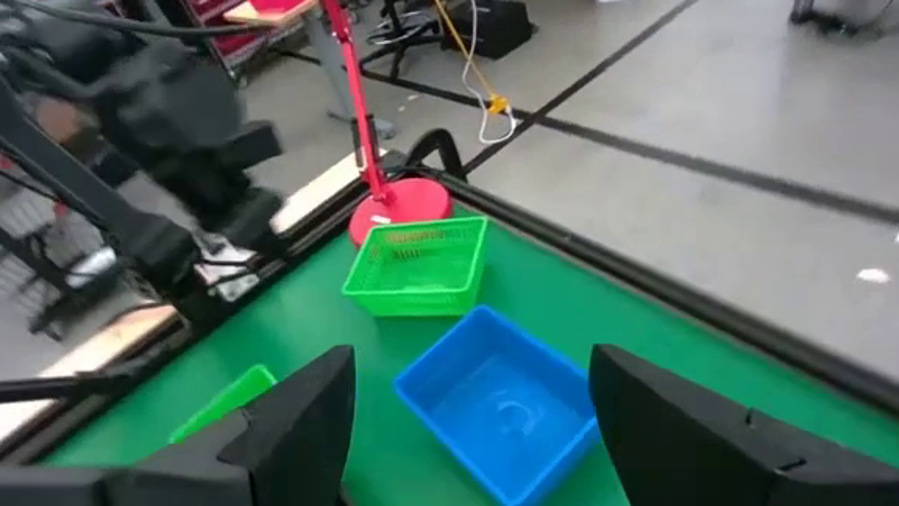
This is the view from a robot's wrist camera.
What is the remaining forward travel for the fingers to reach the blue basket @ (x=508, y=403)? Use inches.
11.5 inches
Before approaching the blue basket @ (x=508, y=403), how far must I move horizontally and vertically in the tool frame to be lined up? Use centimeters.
Right: 6.6 centimeters and down: 21.1 centimeters
